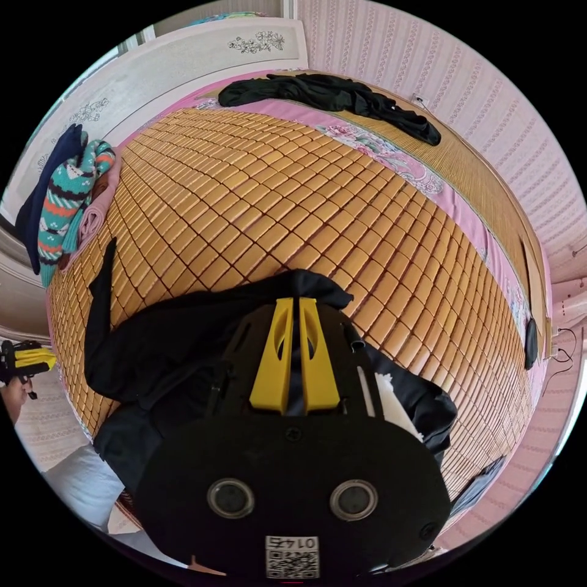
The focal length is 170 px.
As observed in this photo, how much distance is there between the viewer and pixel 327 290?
0.586 ft

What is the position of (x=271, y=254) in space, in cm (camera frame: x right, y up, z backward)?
(-2.4, 5.4, -19.9)

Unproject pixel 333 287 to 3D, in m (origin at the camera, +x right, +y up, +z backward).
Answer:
(0.045, 0.013, -0.179)

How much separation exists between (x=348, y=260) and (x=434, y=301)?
13.8cm

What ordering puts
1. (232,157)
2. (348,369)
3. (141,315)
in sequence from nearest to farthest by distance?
(348,369) → (141,315) → (232,157)

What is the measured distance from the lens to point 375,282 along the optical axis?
0.190m

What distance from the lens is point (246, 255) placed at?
198 mm

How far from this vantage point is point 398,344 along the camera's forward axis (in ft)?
0.577

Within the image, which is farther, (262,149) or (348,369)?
(262,149)

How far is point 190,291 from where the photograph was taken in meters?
0.189

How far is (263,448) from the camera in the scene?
0.040 metres

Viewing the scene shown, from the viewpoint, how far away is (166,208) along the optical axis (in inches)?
8.26

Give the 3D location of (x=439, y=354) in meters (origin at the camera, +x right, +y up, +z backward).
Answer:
(0.204, -0.076, -0.175)

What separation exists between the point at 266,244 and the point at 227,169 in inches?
6.58

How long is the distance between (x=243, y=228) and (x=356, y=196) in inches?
6.86

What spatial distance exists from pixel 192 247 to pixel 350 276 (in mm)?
204

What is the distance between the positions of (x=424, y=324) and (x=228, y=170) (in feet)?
1.216

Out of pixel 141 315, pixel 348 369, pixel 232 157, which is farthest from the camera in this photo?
pixel 232 157

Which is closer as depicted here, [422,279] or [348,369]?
[348,369]

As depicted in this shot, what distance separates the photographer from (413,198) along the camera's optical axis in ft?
0.729

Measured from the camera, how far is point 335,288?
7.07 inches

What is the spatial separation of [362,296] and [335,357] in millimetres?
133
